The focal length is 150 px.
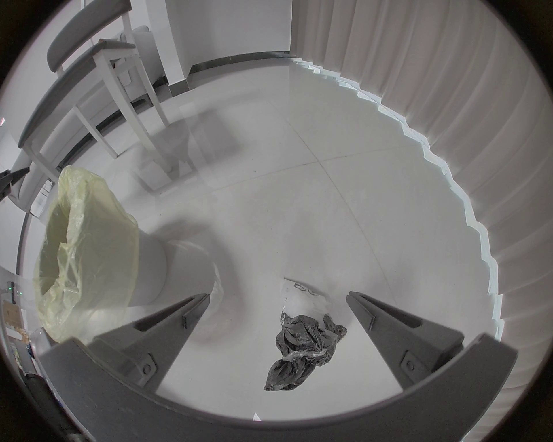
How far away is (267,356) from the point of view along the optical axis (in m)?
0.233

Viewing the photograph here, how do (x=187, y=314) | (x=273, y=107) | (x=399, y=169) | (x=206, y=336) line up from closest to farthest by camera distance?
(x=187, y=314), (x=206, y=336), (x=399, y=169), (x=273, y=107)

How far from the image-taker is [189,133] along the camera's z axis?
512 millimetres

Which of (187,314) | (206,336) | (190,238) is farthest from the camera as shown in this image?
(190,238)

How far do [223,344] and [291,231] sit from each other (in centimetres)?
28.5

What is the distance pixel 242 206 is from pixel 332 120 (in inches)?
21.63

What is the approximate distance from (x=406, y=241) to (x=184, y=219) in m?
0.604

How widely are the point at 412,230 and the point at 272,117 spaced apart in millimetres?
649

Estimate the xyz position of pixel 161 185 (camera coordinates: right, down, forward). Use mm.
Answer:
(-367, -115, 401)

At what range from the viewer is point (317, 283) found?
29.5 centimetres

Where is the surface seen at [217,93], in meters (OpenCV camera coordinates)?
(-0.348, -0.764, 0.690)

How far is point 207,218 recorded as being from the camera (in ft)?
1.165

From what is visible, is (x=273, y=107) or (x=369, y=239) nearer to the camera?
(x=369, y=239)

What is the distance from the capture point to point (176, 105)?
66.5cm

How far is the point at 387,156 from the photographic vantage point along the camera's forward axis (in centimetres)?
46.9

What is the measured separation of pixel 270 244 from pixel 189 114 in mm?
777

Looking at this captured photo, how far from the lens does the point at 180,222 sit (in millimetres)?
350

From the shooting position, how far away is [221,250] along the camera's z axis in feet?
1.060

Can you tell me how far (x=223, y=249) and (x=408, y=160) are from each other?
758 millimetres

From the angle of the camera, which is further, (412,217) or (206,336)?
(412,217)

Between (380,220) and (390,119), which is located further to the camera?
(390,119)

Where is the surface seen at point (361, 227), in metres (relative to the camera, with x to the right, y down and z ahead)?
(0.216, 0.015, 0.348)

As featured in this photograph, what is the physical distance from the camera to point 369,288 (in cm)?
28.6
